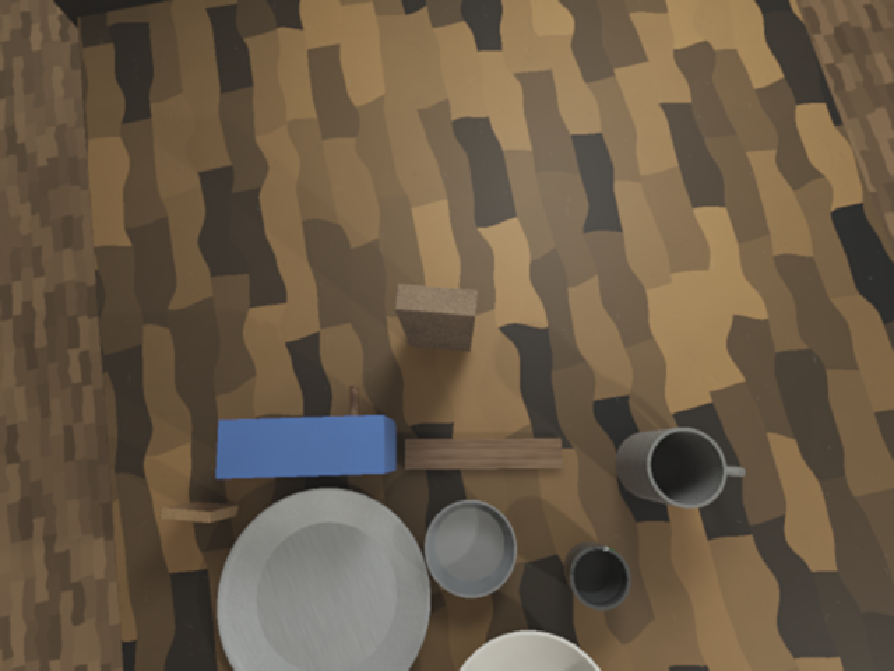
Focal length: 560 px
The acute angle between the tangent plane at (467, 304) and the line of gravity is 90 deg.
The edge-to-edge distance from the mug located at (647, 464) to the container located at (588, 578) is 6.5 cm.
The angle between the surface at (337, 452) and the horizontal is 0 deg.
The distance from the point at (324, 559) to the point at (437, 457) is 16.8 cm.
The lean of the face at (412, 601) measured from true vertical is 70 deg.
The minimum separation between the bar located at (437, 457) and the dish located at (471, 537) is 3.7 cm.
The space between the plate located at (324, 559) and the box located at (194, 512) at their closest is 2.0 cm.
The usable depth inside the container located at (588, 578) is 4.7 cm.
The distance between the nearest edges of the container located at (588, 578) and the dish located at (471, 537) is 5.4 cm.
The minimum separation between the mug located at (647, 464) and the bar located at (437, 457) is 6.2 cm.
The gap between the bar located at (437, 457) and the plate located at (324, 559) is 4.6 cm.
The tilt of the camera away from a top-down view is 12 deg.
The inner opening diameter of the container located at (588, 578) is 5.5 cm.
